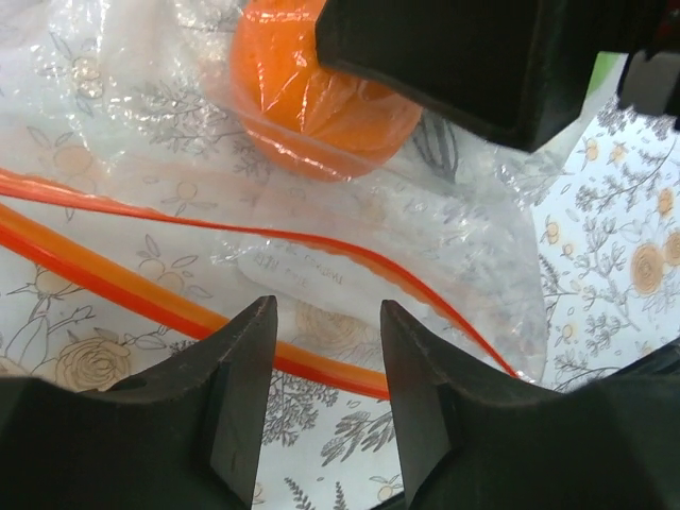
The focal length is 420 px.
> How far apart, point to point, are the surface at (495, 73) and the orange fruit located at (308, 107)?
A: 72 mm
B: 128 mm
A
> Checking: how far is the surface at (322, 183) from my camera right now?
A: 428 mm
B: 203 mm
C: 1915 mm
D: 906 mm
B
> Of the surface at (495, 73) and the orange fruit located at (308, 107), which is a longer way from the camera?
A: the orange fruit located at (308, 107)
B: the surface at (495, 73)
A
> The surface at (454, 216) and the surface at (100, 278): which one is nearer to the camera?
A: the surface at (100, 278)
B: the surface at (454, 216)
A
> distance camera the surface at (143, 390)
A: 68 mm
B: 113 mm
A
> How far does the camera sit from the surface at (107, 188)?
A: 66 mm
B: 165 mm
C: 42 mm
D: 104 mm
B
